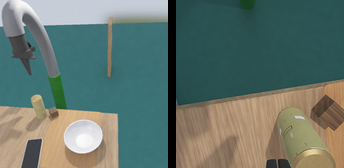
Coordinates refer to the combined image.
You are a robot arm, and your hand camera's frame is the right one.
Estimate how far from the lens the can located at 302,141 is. 217 mm
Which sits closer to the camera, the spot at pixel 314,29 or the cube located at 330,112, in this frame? the cube located at 330,112
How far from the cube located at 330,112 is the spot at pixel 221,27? 974 mm
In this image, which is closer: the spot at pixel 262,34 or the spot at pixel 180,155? the spot at pixel 180,155
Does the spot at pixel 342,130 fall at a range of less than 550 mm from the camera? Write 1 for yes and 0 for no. 1
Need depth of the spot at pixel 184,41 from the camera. 1118 mm
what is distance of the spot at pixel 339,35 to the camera 1137 mm
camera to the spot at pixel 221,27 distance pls 1105 mm
